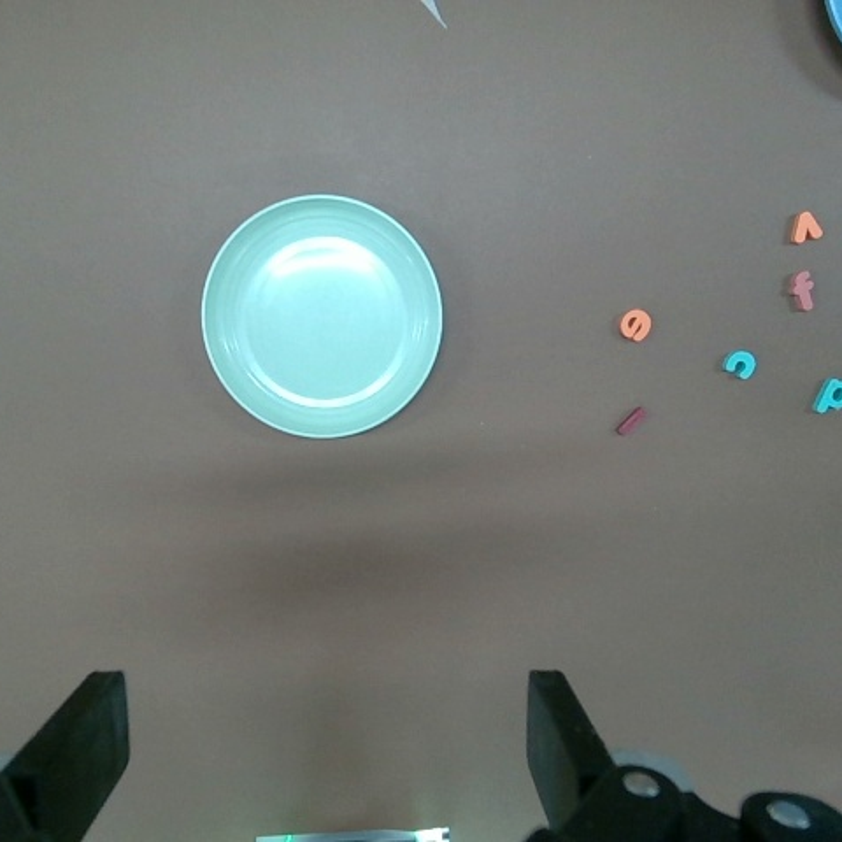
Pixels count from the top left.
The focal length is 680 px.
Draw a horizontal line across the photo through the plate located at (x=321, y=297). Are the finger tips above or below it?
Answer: The finger tips appear below the plate located at (x=321, y=297) in the photo.
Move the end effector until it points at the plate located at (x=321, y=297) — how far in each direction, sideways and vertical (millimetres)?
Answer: Correction is 33 mm to the left and 136 mm up.
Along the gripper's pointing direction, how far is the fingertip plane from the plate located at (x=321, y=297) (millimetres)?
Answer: The plate located at (x=321, y=297): 420 mm.
